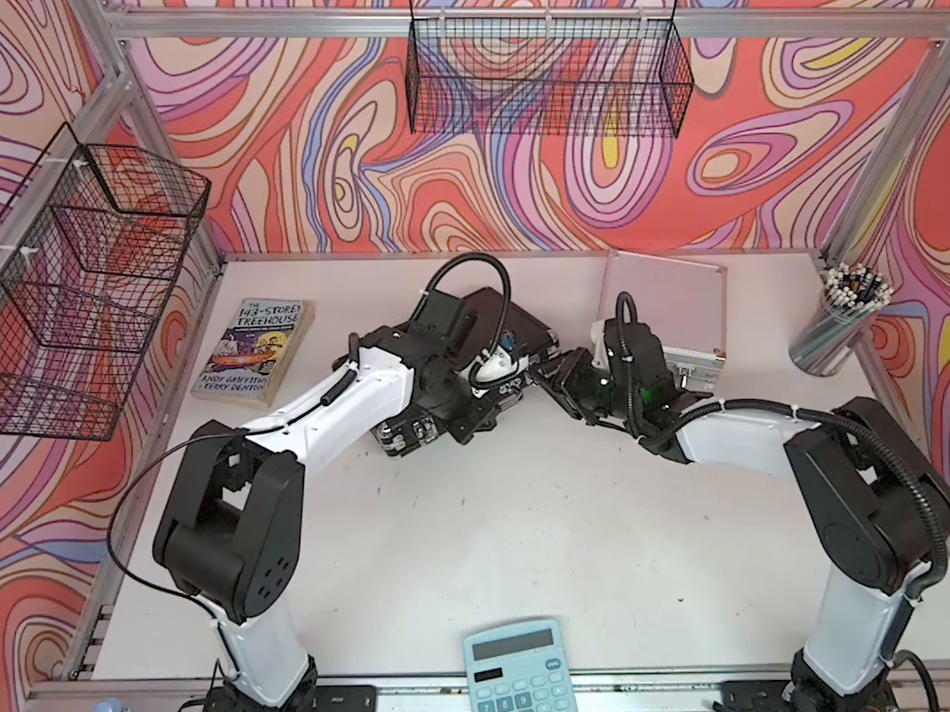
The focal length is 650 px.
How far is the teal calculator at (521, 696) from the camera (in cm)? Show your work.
Endpoints: (469, 705), (573, 686)
Actual size ≈ 12.1 cm
Apparent size = √((573 - 469)² + (705 - 686)²) = 106 px
Distance from the camera = focal length · actual size / apparent size = 650 · 12.1 / 106 = 74.2 cm
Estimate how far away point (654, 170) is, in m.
1.13
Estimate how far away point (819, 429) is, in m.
0.55
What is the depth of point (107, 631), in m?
0.81
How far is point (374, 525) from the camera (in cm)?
91.2
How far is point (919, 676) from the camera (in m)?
0.71
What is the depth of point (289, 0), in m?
0.90
